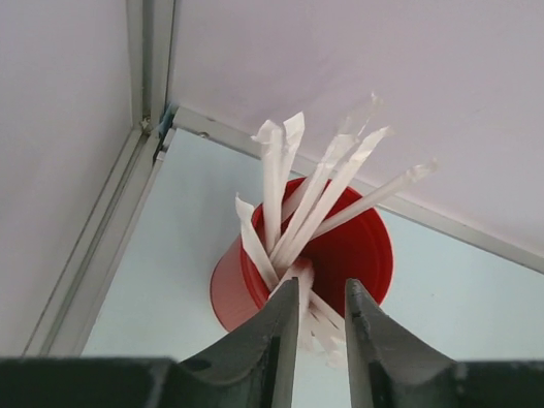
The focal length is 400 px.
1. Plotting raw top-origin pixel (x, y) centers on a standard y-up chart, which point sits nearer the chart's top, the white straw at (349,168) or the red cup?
The red cup.
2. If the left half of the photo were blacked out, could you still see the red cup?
Yes.
